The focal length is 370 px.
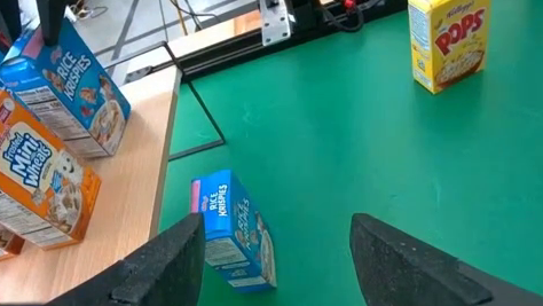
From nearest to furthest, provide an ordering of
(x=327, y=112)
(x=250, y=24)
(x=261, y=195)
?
(x=261, y=195), (x=327, y=112), (x=250, y=24)

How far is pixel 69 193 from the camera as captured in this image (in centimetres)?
30.7

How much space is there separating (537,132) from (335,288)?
27.2 centimetres

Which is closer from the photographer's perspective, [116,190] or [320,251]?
[116,190]

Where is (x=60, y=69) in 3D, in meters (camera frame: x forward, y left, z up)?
(0.321, 0.190, 0.075)

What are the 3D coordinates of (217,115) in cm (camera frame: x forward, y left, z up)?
(60.9, 9.0, 6.2)

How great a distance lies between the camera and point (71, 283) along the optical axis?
0.283 metres

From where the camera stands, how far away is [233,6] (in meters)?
2.759

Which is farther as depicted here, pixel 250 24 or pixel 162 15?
pixel 162 15

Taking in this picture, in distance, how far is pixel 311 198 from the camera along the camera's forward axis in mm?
446

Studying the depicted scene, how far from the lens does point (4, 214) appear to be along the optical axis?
0.879 ft

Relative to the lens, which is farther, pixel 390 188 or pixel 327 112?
pixel 327 112

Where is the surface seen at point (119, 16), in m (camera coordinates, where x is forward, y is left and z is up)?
(3.304, 1.381, 1.239)

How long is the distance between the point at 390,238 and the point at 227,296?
345 millimetres

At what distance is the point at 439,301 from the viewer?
67 millimetres

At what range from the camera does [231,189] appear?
33.3cm

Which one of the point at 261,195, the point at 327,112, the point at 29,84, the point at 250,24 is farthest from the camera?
the point at 250,24

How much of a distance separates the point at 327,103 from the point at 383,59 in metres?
0.112

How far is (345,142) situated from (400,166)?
0.255 feet

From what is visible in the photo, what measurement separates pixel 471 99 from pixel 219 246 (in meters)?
0.357

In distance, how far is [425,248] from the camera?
8.3 centimetres

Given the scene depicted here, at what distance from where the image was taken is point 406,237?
0.089 metres

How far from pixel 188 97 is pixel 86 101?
1.045 ft
